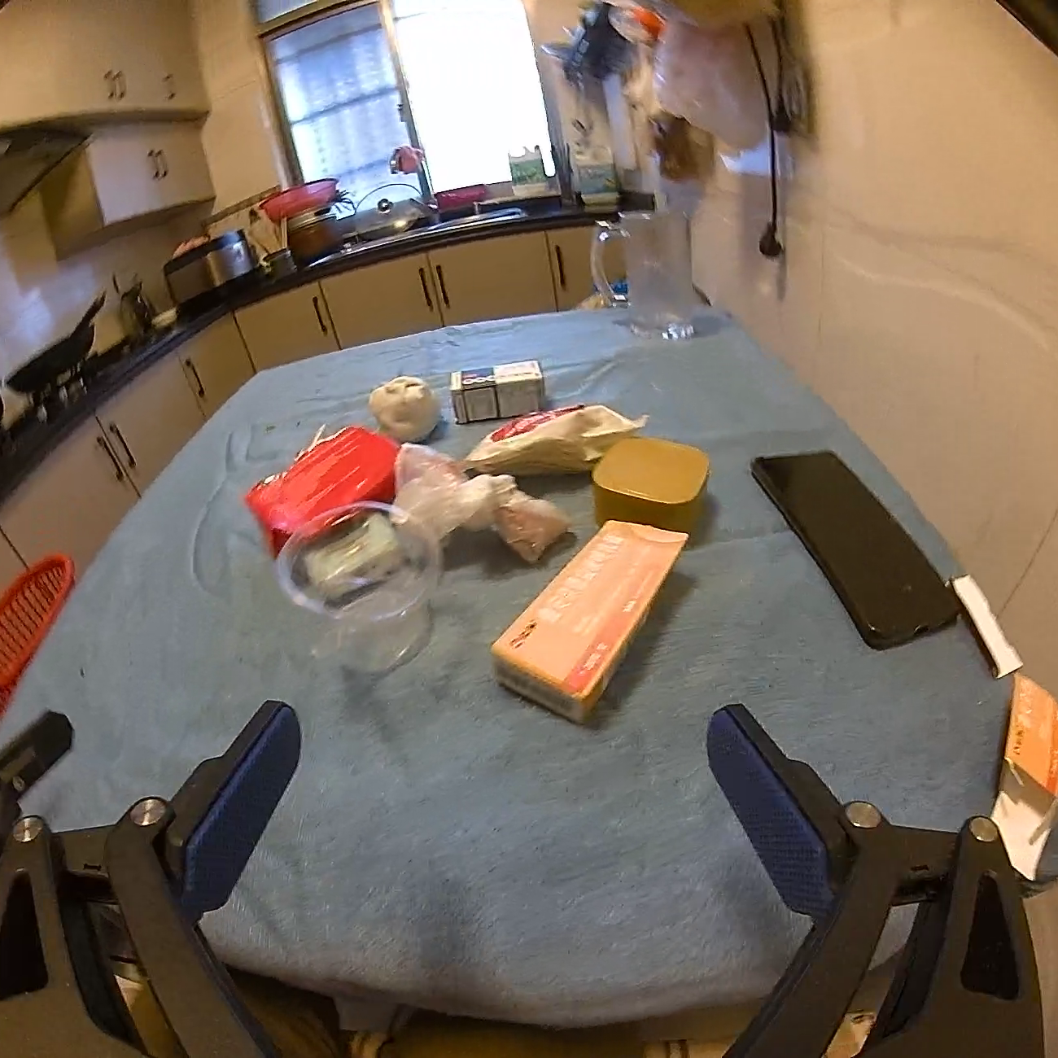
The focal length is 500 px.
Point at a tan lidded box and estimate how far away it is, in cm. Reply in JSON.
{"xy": [650, 487], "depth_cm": 27.0}
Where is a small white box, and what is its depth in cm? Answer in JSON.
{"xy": [505, 388], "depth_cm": 39.6}
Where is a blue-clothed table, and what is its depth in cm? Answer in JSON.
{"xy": [512, 814], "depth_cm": 17.7}
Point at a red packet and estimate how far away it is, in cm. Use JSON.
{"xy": [324, 487], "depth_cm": 31.3}
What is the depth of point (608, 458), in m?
0.297
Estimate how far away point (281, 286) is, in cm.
136.4
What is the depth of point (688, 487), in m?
0.265
